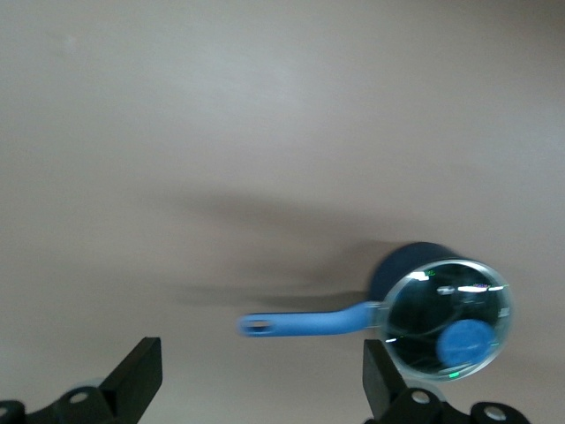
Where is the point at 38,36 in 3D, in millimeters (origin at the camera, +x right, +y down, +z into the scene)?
(-297, -216, 409)

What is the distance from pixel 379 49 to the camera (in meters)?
0.43

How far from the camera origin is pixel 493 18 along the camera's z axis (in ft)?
1.41

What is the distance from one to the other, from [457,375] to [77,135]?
0.57 m

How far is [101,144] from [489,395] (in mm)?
711

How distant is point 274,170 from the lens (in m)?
0.46

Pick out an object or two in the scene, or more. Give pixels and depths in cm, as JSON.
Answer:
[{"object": "handle", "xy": [305, 324], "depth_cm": 40.1}]

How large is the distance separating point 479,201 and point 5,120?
64.2 cm

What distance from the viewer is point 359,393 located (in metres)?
0.55

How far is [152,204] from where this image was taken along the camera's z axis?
18.26 inches

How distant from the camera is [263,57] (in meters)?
0.43

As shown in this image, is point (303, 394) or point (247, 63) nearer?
point (247, 63)

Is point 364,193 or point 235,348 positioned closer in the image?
point 364,193

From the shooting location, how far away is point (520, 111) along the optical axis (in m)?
0.46

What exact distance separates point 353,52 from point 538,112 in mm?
268

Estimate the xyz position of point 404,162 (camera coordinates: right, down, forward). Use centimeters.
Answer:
(16.4, -7.4, 46.9)

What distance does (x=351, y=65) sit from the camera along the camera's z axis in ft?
1.43
